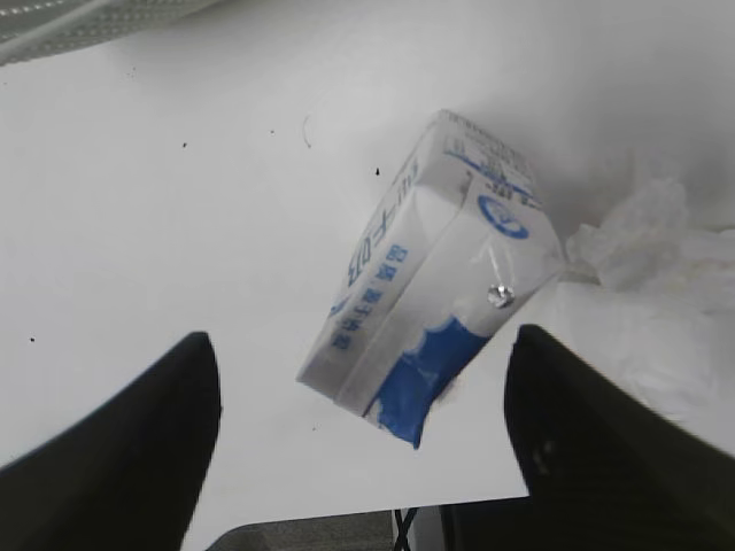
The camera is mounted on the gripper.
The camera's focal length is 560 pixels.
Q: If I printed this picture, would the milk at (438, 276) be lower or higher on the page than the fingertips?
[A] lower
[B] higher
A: B
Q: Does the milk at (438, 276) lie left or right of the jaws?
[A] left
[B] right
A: B
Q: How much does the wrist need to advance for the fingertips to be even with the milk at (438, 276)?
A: 13 mm
